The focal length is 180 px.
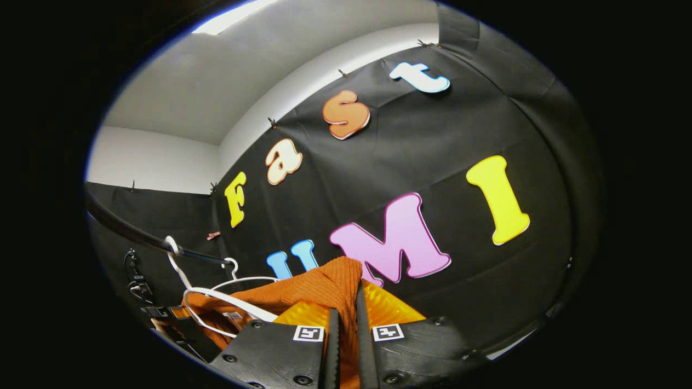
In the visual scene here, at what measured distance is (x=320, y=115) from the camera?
0.724 metres

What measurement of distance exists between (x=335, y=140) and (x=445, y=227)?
21.21 inches

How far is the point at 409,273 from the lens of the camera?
0.466 m

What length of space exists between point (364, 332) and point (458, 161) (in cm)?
56.3

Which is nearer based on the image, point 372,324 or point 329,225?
point 372,324

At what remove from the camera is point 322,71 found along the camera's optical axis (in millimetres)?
1214

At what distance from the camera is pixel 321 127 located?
71.7cm

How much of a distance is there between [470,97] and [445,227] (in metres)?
0.571

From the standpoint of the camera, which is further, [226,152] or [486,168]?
[226,152]

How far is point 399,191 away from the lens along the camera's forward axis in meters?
0.533

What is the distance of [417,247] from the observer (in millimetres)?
471

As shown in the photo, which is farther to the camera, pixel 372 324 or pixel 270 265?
pixel 270 265

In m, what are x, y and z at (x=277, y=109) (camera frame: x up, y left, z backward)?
(0.901, 0.634, -1.370)

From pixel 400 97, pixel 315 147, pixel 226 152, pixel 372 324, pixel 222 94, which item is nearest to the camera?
pixel 372 324

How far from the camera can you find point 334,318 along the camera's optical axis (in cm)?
8.1

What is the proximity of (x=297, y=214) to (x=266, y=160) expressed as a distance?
39.9 centimetres

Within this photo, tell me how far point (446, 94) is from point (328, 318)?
77.6cm

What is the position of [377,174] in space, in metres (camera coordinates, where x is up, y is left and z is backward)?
(0.075, -0.106, -0.575)

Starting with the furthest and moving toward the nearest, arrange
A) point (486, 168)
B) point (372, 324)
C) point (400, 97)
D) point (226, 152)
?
point (226, 152) > point (400, 97) > point (486, 168) > point (372, 324)

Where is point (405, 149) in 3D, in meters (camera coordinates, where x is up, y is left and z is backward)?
(0.174, -0.200, -0.548)

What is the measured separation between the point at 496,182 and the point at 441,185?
192 millimetres

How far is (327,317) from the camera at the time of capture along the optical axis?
81mm

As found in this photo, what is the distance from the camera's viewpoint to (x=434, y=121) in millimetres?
510
